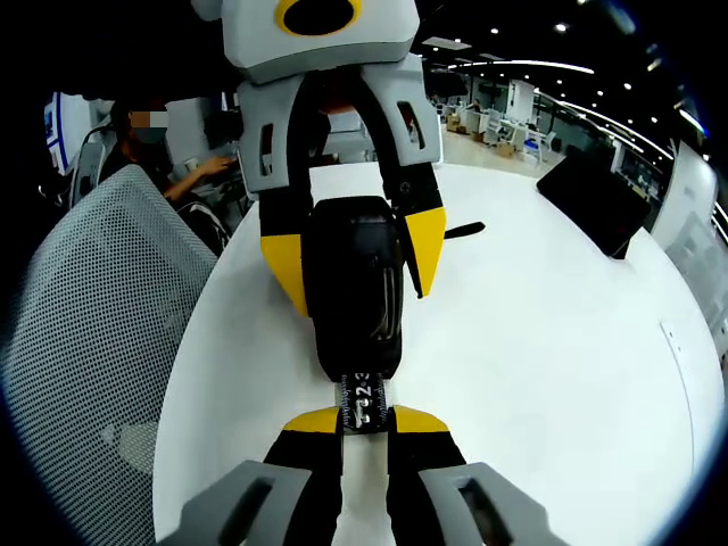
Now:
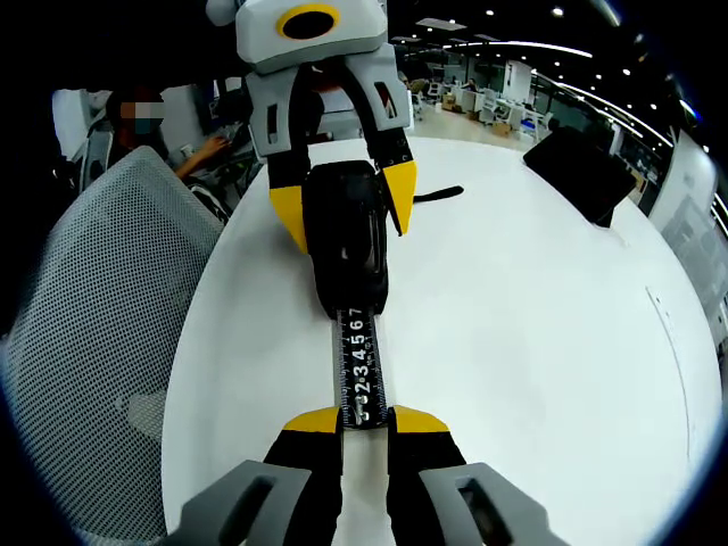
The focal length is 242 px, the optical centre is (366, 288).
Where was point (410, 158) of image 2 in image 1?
[439, 204]
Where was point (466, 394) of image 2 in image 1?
hidden
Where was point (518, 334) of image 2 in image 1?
[540, 397]
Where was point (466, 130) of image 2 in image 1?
[470, 151]
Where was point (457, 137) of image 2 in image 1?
[462, 159]
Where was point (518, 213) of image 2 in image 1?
[537, 251]
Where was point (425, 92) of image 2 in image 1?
hidden
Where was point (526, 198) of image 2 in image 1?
[543, 232]
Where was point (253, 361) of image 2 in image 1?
[247, 426]
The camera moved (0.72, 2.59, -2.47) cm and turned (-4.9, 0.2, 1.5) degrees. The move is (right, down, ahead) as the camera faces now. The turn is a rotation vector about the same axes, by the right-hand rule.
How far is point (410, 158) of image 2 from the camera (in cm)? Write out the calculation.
Match in image 1: (439, 204)
Lens distortion: too large to triangulate
Depth by eye ≈ 13.1 cm
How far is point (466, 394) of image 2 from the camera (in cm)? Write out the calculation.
Match in image 1: hidden, so can't triangulate
Depth by eye ≈ 12.9 cm
